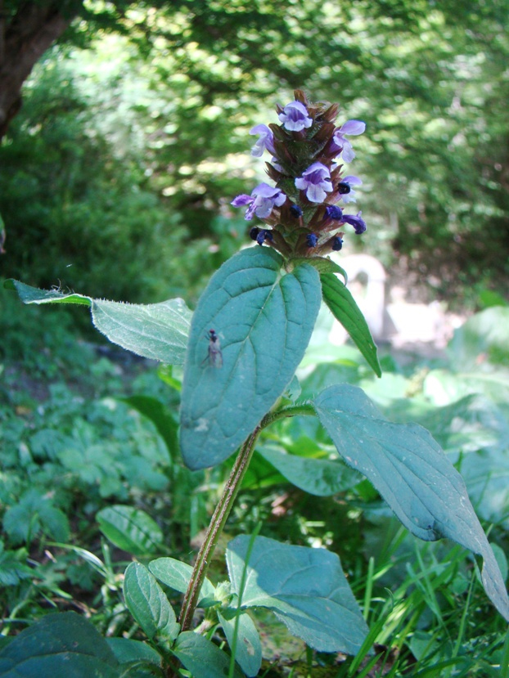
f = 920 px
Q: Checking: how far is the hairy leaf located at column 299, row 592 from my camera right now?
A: 18.5 cm
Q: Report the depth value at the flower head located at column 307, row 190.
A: 17.0 cm
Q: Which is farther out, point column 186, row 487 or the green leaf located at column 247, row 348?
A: point column 186, row 487
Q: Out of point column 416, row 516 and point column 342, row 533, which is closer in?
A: point column 416, row 516
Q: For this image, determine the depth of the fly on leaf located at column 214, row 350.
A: 15.1 cm
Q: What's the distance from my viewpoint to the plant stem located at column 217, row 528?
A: 17.2 cm
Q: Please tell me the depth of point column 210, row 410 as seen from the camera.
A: 14.7 cm
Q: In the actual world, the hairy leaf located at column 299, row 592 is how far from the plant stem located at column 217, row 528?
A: 2.6 cm
